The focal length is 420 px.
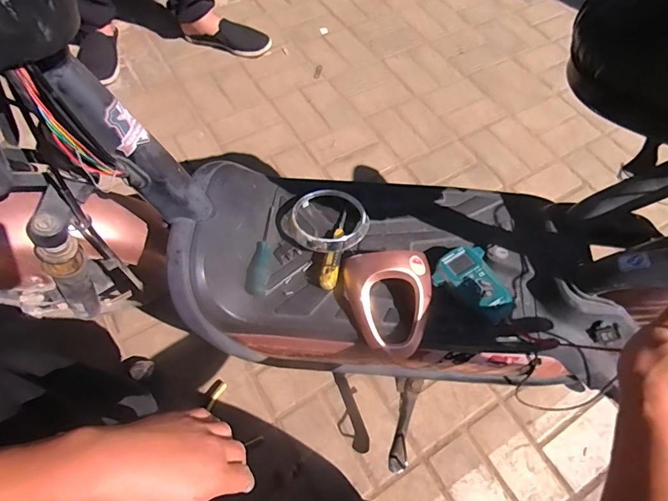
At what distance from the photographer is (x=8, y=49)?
0.305 metres

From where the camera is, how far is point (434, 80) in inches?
50.64

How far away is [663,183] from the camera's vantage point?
48.9 cm

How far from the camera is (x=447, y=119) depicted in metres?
1.206

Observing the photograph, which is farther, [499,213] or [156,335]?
[156,335]

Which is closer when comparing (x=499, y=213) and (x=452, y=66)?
(x=499, y=213)

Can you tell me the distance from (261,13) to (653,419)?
154.1 cm

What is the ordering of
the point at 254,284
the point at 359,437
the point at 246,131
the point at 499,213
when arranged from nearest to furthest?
the point at 254,284 < the point at 499,213 < the point at 359,437 < the point at 246,131

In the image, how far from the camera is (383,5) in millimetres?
1475

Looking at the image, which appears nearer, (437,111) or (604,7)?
(604,7)

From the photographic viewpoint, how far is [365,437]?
0.784 metres

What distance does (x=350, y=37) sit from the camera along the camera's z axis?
1385 mm

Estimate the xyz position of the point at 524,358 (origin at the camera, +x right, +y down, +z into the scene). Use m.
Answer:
(0.247, 0.140, 0.543)

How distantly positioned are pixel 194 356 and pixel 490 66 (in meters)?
1.218

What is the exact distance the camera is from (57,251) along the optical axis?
500 mm

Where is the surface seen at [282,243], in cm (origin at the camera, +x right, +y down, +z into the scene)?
(-7.5, -1.0, 60.6)

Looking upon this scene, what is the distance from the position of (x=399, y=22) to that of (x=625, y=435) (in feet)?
4.705

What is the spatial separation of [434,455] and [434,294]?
392 mm

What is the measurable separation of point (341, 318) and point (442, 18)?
1317mm

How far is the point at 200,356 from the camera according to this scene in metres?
0.838

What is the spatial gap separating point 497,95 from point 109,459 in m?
1.317

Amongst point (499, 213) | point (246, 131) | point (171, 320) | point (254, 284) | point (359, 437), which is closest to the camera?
point (254, 284)

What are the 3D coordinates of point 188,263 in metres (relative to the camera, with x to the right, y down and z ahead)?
(-0.181, 0.017, 0.522)
